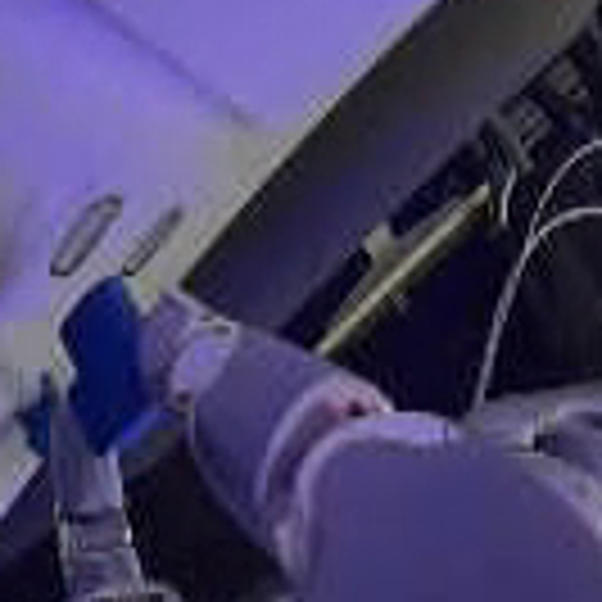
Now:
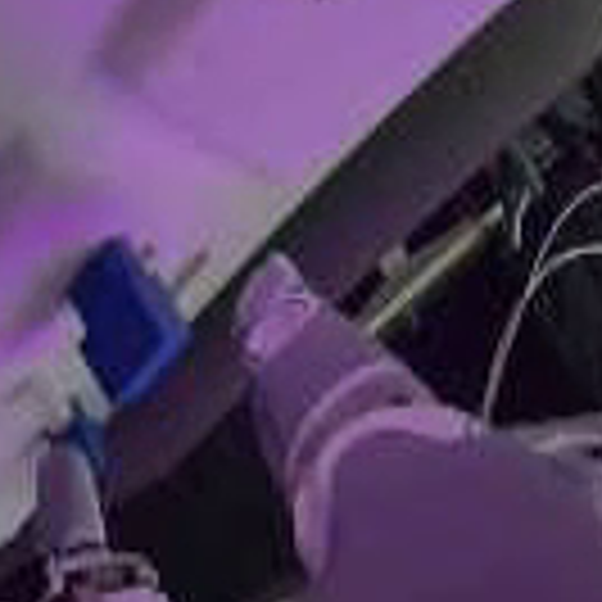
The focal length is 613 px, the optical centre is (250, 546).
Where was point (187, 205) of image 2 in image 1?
[159, 154]
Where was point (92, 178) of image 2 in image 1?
[47, 110]
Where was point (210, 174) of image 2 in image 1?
[183, 115]
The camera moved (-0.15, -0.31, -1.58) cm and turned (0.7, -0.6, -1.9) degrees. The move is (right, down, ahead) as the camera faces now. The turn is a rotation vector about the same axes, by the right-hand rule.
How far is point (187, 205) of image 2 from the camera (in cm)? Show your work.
Match in image 1: (159, 154)
Lens distortion: too large to triangulate
Estimated depth ~ 15.3 cm
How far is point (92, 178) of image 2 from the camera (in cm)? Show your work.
Match in image 1: (47, 110)
Lens distortion: too large to triangulate
Estimated depth ~ 11.2 cm
